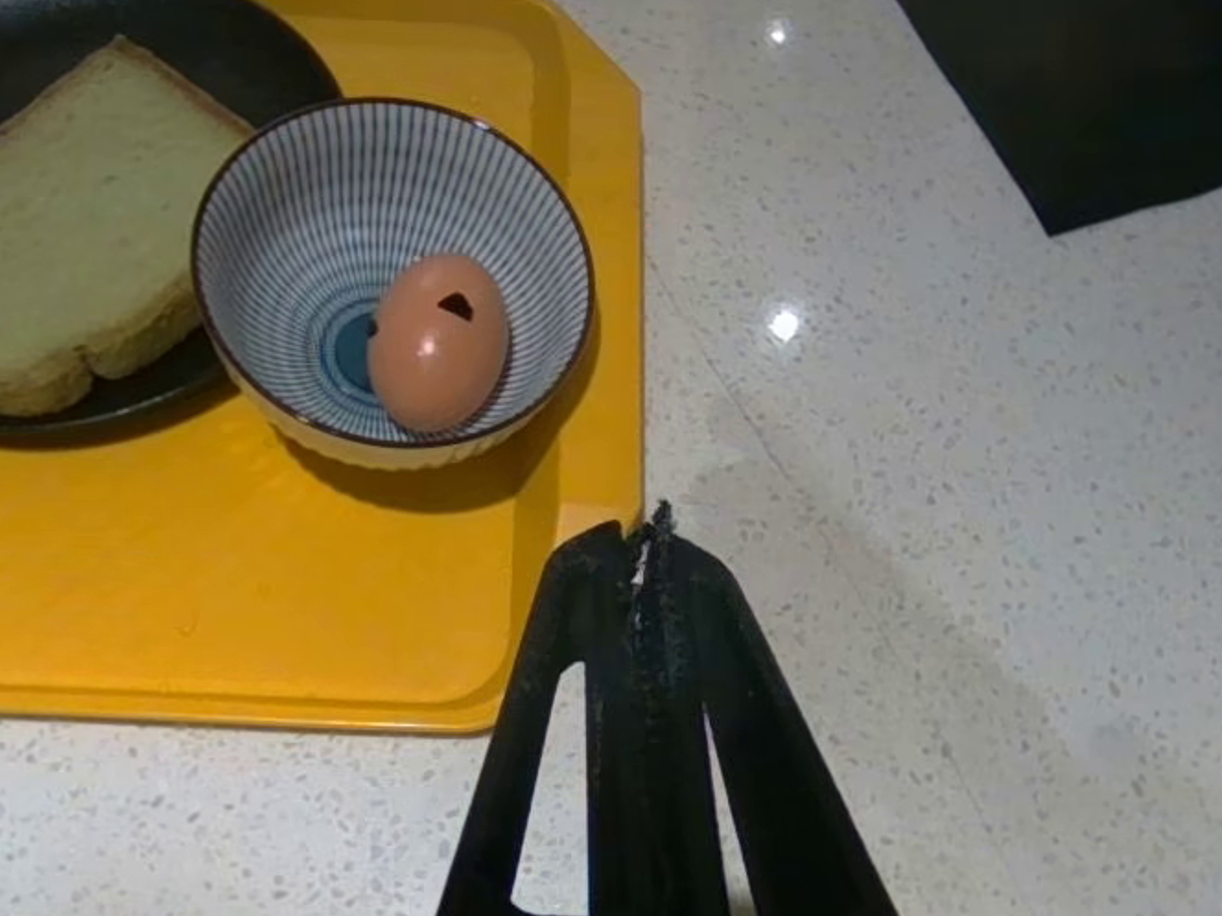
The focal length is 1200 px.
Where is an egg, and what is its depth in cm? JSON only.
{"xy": [443, 332], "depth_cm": 34.2}
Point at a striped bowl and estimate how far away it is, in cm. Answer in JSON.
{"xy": [376, 185], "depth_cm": 36.6}
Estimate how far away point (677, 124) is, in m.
0.46
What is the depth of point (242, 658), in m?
0.37
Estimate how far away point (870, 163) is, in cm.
45.8
